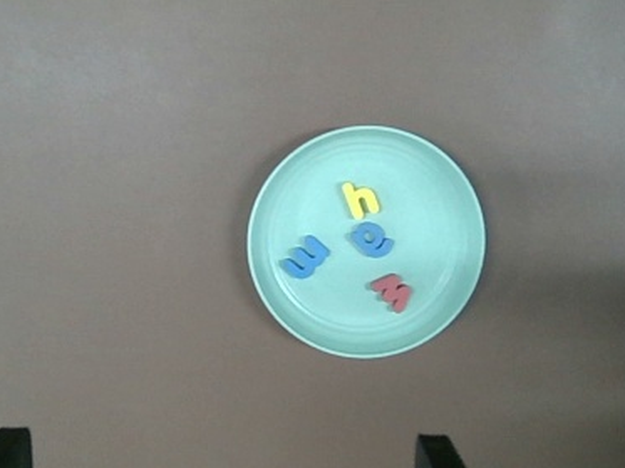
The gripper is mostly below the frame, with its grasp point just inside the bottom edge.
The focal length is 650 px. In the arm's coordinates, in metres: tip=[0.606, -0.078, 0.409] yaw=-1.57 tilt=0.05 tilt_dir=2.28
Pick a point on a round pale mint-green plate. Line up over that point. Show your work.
Round pale mint-green plate: at (431, 217)
Where the gripper would land: (272, 236)
Offset right in the image ≈ 0.138 m
Offset up in the image ≈ 0.015 m
Image right, in the arm's axes = (cos(yaw), sin(yaw)) = (cos(-1.57), sin(-1.57)) = (0.001, -1.000)
Image up, in the arm's axes = (-sin(yaw), cos(yaw)) = (1.000, 0.001)
Move = offset right * image right + offset up * image up = 0.138 * (0.001, -1.000) + 0.015 * (1.000, 0.001) = (0.015, -0.138) m
Goal = tip + move = (0.606, -0.078) + (0.015, -0.138) = (0.621, -0.216) m
Distance to move = sqrt(0.015^2 + (-0.138)^2) = 0.139 m
Lined up before moving (within 0.02 m)? 0.139 >= 0.02, so no
